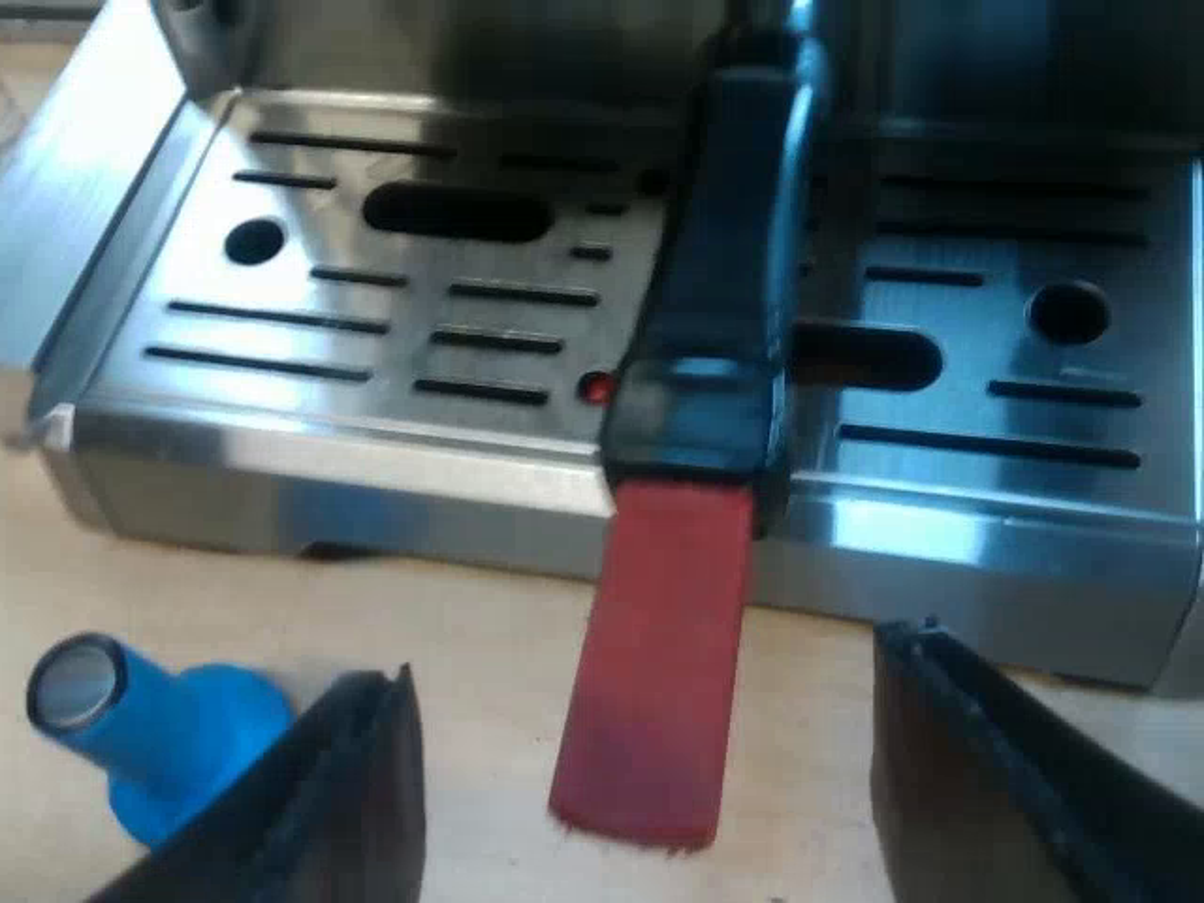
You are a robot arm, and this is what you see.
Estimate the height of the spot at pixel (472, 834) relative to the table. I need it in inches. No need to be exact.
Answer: around 0 inches
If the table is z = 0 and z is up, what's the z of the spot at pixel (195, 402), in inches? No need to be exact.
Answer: around 2 inches
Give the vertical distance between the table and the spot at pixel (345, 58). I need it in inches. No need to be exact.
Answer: around 3 inches
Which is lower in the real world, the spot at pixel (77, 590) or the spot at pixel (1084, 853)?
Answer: the spot at pixel (77, 590)
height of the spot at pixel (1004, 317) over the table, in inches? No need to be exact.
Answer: around 2 inches
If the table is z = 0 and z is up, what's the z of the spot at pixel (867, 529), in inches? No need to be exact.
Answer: around 2 inches
